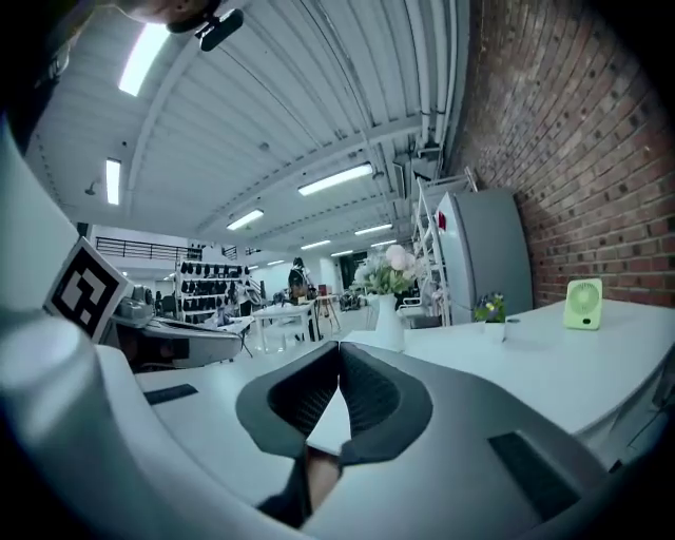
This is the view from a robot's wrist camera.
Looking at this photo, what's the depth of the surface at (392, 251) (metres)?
Around 0.489 m

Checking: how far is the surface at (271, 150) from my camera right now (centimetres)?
Around 181.7 cm

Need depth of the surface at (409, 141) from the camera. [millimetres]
Around 1876 mm

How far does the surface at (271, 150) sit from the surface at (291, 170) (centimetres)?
Around 41.7 cm

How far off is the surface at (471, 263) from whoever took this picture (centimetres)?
Around 90.4 cm

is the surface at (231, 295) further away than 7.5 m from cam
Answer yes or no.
No

